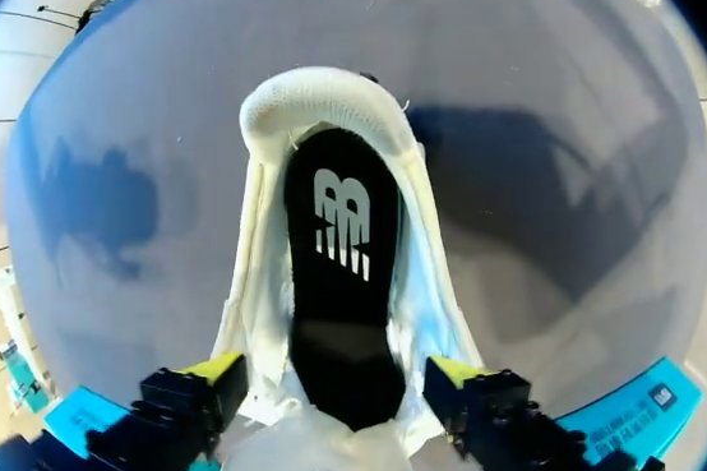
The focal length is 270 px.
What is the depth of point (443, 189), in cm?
16.6
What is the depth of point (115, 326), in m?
0.241
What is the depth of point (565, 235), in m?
0.159
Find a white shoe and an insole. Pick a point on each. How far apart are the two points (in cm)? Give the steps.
White shoe: pixel (341, 305), depth ≈ 15.3 cm
Insole: pixel (343, 203), depth ≈ 13.4 cm
Offset in the image plane ≈ 5.5 cm
Depth offset = 15.3 − 13.4 = 1.9 cm
Distance = √(offset in the image plane² + depth offset²) = √(5.5² + 1.9²) = 5.8 cm
